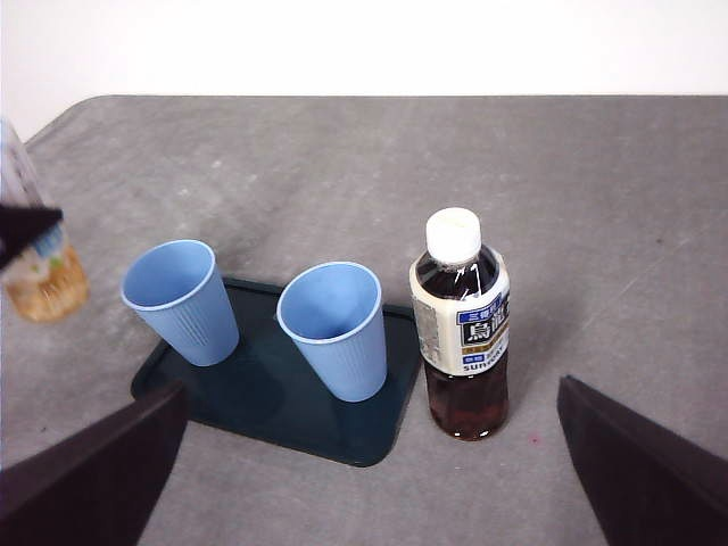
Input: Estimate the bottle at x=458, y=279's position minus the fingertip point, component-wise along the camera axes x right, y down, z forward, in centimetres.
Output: (4.9, -2.5, 17.5)
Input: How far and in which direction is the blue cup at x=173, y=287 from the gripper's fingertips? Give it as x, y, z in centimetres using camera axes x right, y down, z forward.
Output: (-19.2, -1.4, 36.8)
